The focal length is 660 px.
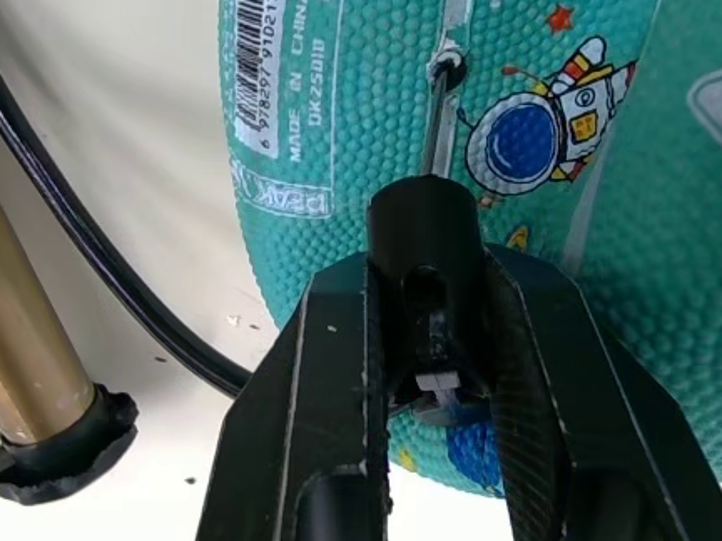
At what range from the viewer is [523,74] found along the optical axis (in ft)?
0.326

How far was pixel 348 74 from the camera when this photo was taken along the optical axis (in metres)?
0.100

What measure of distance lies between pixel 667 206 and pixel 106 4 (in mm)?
149

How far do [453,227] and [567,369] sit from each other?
2.7cm

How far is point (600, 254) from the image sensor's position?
0.087 m

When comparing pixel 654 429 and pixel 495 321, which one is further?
pixel 495 321

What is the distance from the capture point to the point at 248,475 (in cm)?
6.2

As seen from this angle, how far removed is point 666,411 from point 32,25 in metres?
0.169

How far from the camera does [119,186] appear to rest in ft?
0.623

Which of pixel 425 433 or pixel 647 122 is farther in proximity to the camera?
pixel 425 433

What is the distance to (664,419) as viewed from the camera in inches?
2.57

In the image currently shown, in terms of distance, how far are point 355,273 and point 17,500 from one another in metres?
0.164

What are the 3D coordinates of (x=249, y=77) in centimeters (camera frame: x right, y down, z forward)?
(-1.8, -3.2, 10.6)

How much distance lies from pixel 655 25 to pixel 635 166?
0.018m

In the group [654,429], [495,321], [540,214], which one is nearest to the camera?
[654,429]

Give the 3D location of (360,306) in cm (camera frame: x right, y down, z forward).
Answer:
(0.0, 0.4, 8.1)

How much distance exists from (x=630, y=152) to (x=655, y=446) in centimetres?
3.8

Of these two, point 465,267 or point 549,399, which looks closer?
point 549,399

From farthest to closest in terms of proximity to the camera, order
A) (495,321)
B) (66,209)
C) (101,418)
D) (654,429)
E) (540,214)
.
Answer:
(101,418) > (66,209) > (540,214) > (495,321) > (654,429)

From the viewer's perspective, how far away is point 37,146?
0.165 meters

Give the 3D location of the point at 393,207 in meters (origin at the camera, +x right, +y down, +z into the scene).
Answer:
(0.004, -0.009, 0.089)

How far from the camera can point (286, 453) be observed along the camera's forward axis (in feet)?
0.206

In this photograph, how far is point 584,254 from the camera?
0.090 metres
